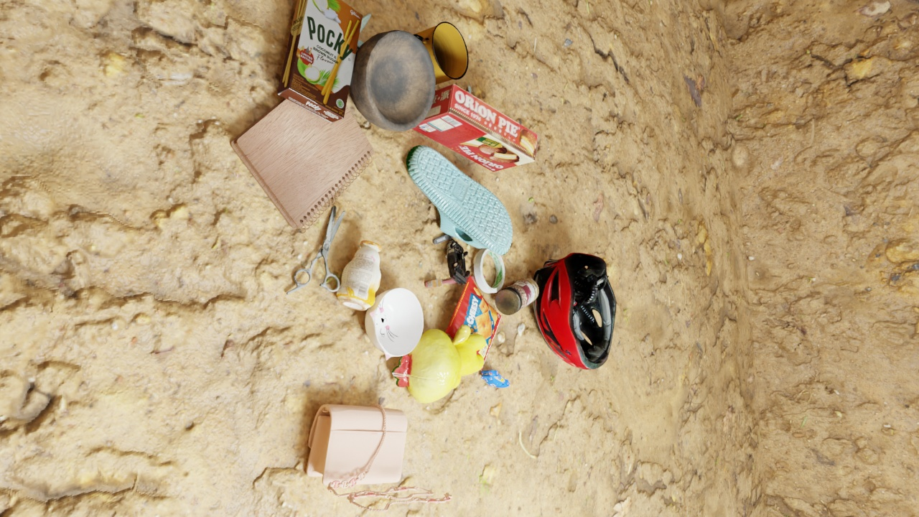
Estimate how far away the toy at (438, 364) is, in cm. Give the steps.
Edge pixels: (410, 364), (483, 364)
Actual span ≈ 13.2 cm
Apparent span = 483 − 410 = 73 px
Focal length ≈ 660 px
Distance from the camera = focal length × actual span / apparent span = 660 × 13.2 / 73 = 119.3 cm
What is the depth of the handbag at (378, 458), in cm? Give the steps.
Edge pixels: (317, 410), (450, 499)
Actual span ≈ 24.3 cm
Apparent span = √((450 − 317)² + (499 − 410)²) = 160 px
Distance from the camera = focal length × actual span / apparent span = 660 × 24.3 / 160 = 100.2 cm
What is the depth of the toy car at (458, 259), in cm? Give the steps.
Edge pixels: (454, 240), (458, 283)
Actual span ≈ 8.2 cm
Apparent span = √((458 − 454)² + (283 − 240)²) = 43 px
Distance from the camera = focal length × actual span / apparent span = 660 × 8.2 / 43 = 125.9 cm
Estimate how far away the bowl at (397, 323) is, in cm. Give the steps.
Edge pixels: (395, 288), (395, 357)
Actual span ≈ 11.7 cm
Apparent span = 357 − 288 = 69 px
Distance from the camera = focal length × actual span / apparent span = 660 × 11.7 / 69 = 111.9 cm
